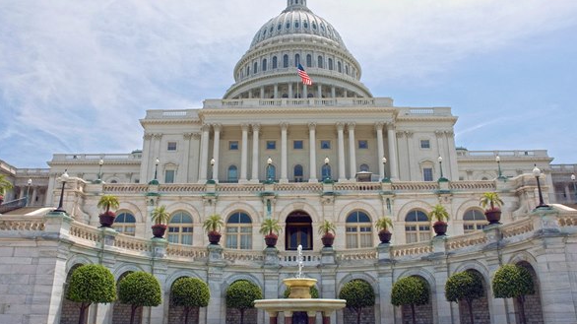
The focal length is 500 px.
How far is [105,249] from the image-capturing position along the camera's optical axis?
29812mm

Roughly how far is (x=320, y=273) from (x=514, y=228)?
1386 centimetres

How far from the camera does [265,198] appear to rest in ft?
149

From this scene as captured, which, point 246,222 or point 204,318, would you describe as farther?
point 246,222

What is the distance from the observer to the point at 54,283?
25257 mm

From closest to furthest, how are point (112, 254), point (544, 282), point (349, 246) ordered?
point (544, 282), point (112, 254), point (349, 246)

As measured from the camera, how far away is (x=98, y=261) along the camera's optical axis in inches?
1158

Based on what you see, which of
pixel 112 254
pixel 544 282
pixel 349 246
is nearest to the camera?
pixel 544 282

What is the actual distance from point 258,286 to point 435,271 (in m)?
12.0

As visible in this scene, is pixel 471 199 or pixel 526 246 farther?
pixel 471 199

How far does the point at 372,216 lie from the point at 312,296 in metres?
13.5

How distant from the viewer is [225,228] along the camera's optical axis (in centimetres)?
4493

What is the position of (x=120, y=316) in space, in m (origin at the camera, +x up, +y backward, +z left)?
(-9.84, -31.96, 10.68)

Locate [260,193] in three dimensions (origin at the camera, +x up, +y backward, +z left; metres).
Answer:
(-2.89, -45.84, 2.57)

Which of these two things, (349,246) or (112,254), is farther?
(349,246)

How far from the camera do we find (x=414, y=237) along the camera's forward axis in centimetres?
4418

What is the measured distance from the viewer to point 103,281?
26462 millimetres

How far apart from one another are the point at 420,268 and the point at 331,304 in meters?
11.4

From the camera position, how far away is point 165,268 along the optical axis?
3309 cm

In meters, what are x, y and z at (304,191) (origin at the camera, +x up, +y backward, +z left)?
(-2.74, -46.37, -1.50)

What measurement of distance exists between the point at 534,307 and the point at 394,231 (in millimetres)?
16909

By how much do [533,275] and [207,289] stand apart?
19123 millimetres

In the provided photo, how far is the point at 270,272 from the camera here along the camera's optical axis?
3579cm
